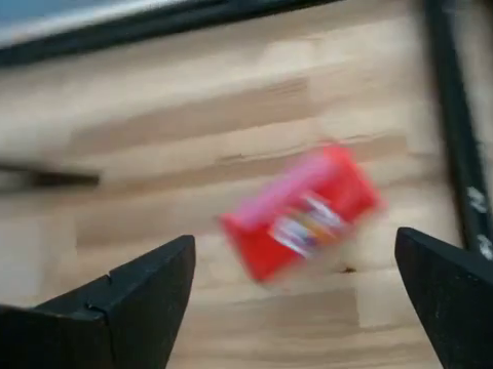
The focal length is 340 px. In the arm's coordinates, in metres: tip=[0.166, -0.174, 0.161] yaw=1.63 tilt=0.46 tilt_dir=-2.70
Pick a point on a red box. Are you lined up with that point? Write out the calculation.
Red box: pixel (293, 220)
Spot straight below the gripper: (305, 230)
Gap right in the picture ~ -0.006 m
Gap up in the picture ~ 0.004 m
Picture right, in the arm's axes = (cos(yaw), sin(yaw)) = (cos(1.63), sin(1.63)) = (-0.059, 0.998)
Picture up, in the arm's axes = (-sin(yaw), cos(yaw)) = (-0.998, -0.059)
Move = gap right * picture right + gap up * picture up = -0.006 * (-0.059, 0.998) + 0.004 * (-0.998, -0.059) = (-0.004, -0.006) m
Target = tip + move = (0.166, -0.174) + (-0.004, -0.006) = (0.162, -0.180) m
Length of the move = sqrt((-0.004)**2 + (-0.006)**2) = 0.007 m
Lined up (within 0.02 m)? 0.007 < 0.02, so yes
